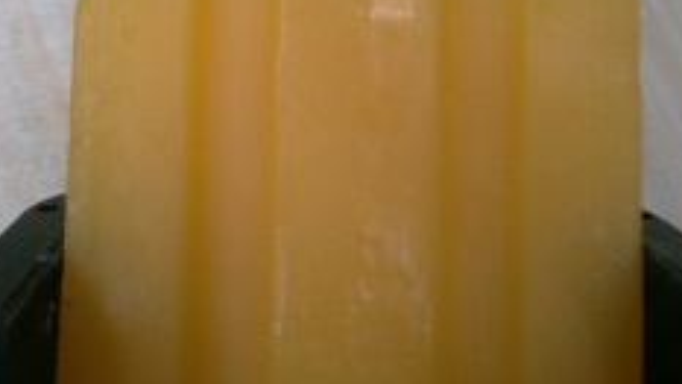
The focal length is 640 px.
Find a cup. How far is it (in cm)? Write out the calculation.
Pixel: (349, 253)
Endpoints: (65, 224), (639, 224)
Apparent size = 639 - 65 = 574 px
True size ~ 6.8 cm
Depth = focal length * true size / apparent size = 640 * 6.8 / 574 = 7.6 cm
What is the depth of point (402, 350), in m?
0.07
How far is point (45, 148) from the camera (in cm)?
11.1
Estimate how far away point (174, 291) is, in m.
0.07
